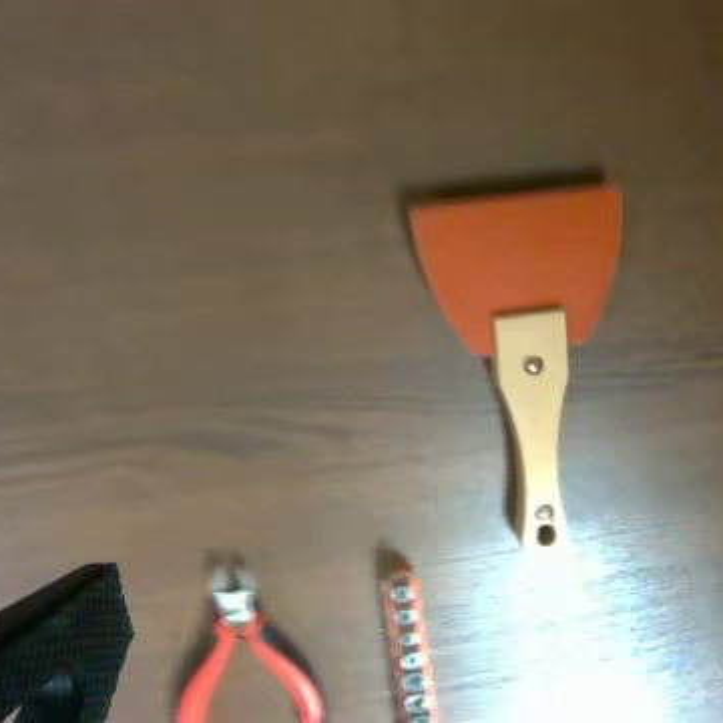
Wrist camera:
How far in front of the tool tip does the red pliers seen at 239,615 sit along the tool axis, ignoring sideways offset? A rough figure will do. 6 inches
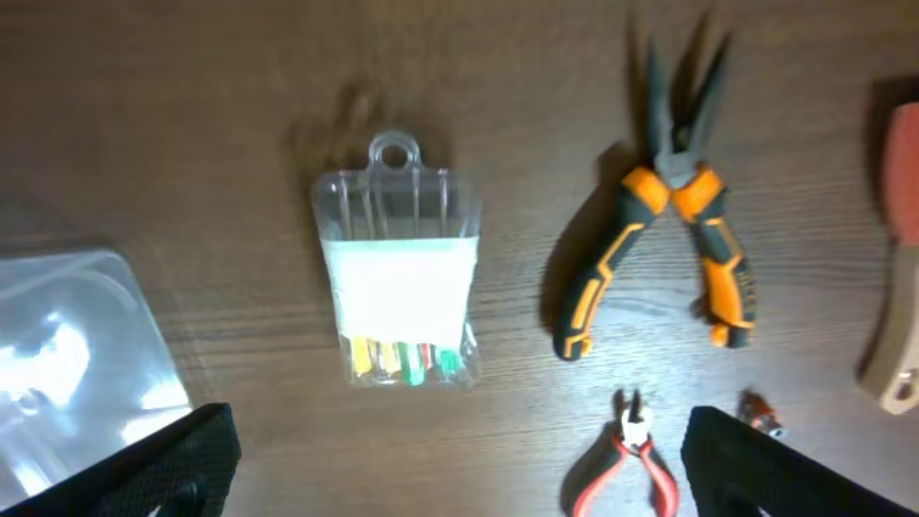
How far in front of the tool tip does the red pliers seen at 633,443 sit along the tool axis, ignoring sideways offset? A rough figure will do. 5 inches
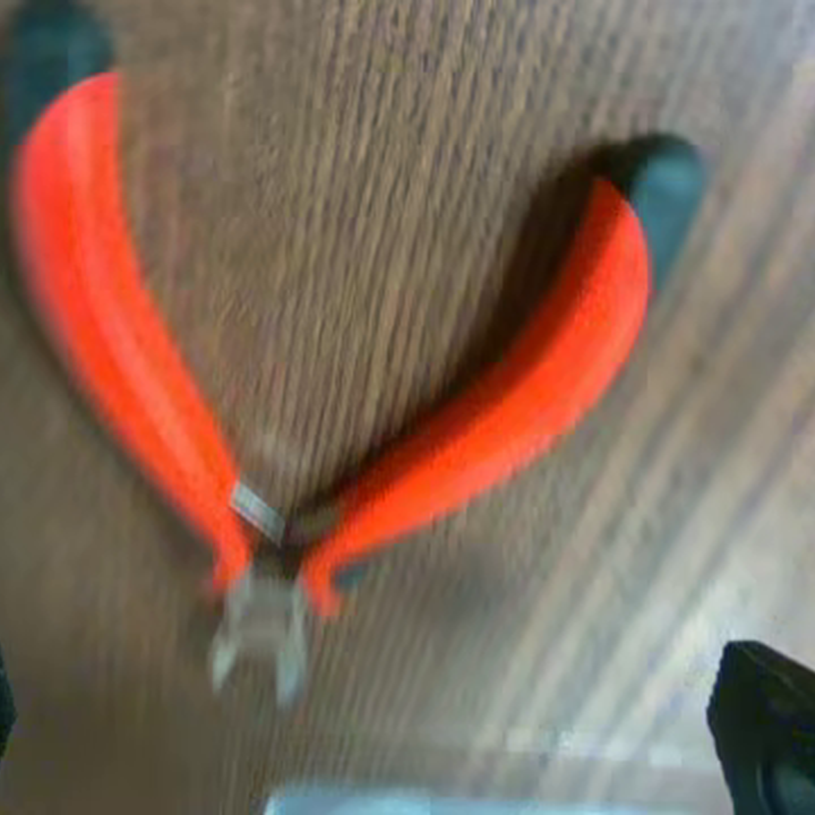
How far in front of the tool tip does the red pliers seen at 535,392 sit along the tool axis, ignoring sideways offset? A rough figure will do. 1 inch
